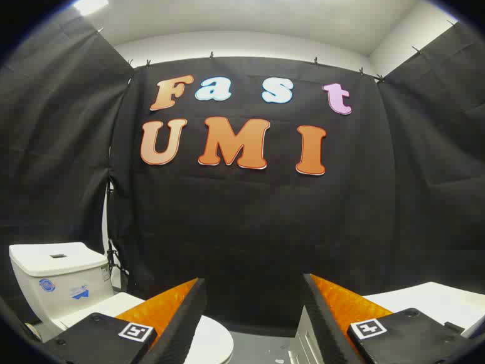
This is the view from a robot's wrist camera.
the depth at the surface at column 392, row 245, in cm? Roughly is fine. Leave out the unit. 103
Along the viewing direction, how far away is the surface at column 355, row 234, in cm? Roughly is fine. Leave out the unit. 107
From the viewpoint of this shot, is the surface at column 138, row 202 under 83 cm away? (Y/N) N.
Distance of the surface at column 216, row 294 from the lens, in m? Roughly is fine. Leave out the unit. 1.16
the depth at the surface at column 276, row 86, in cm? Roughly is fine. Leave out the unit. 126
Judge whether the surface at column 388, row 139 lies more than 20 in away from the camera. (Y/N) Y.
